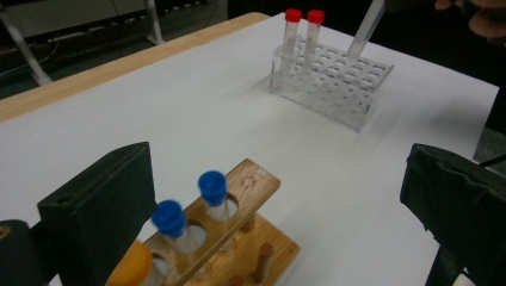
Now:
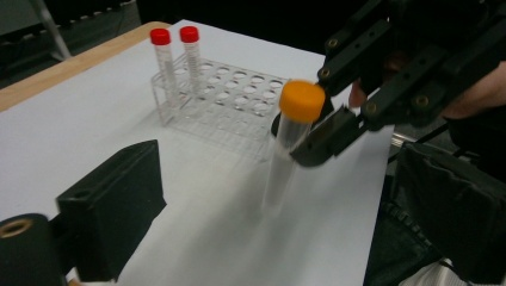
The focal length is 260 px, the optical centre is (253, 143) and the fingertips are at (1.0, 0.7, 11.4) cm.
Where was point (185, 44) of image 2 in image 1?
[309, 24]
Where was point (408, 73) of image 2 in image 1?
out of view
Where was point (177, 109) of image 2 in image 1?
[286, 78]
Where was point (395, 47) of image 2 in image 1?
out of view
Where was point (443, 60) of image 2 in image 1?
out of view
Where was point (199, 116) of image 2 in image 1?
[306, 86]
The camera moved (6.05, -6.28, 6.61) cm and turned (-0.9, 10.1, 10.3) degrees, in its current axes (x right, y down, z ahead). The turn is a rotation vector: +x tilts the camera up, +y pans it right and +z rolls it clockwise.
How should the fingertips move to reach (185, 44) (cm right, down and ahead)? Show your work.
Match in image 1: (309, 24)
Lens distortion: small
With the camera's turn undone = (309, 24) rotated by (0.9, -10.1, -10.3) degrees = (241, 17)
Disparity in x = 241 - 185 = 56 px
Pixels from centre = 241 - 253 = -12 px
Depth = (focal length × move right - pixels from centre × move ahead) / disparity = (260 × 6.05 - (-12) × 6.61) / 56 = (1573 - (-79.32)) / 56 = 1652.32 / 56 = 29.5 cm
Right of the camera = (x - centre x) × depth / focal length = (185 - 253) × 29.5 / 260 = -7.7 cm
Down from the camera = (y - centre y) × depth / focal length = (44 - 143) × 29.5 / 260 = -11.2 cm
From the fingertips = (right, down, depth) - fingertips = (-7.7, -11.2, 29.5) - (1.0, 0.7, 11.4) = (-8.7, -11.9, 18.1) cm
Between the fingers? no
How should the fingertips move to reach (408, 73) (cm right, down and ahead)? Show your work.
Match in image 1: out of view, so can't triangulate
Depth ≈ 12.8 cm
Right of the camera = (x - centre x) × depth / focal length = (408 - 253) × 12.8 / 260 = 7.6 cm
Down from the camera = (y - centre y) × depth / focal length = (73 - 143) × 12.8 / 260 = -3.4 cm
From the fingertips = (right, down, depth) - fingertips = (7.6, -3.4, 12.8) - (1.0, 0.7, 11.4) = (6.6, -4.1, 1.4) cm
Between the fingers? no
